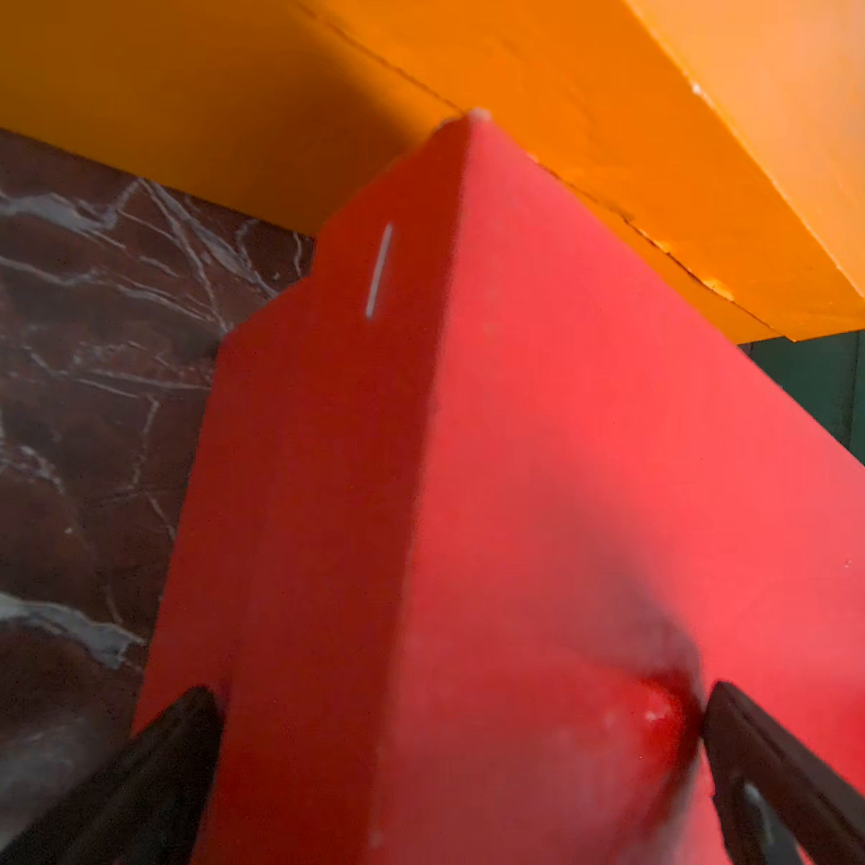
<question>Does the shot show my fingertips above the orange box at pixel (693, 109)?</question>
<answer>No.</answer>
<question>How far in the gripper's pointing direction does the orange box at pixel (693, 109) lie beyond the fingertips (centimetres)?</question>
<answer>About 6.0 centimetres along the axis.</answer>
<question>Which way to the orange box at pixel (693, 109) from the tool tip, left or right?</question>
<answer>Right!</answer>
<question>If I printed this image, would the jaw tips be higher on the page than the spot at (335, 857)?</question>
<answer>Yes.</answer>
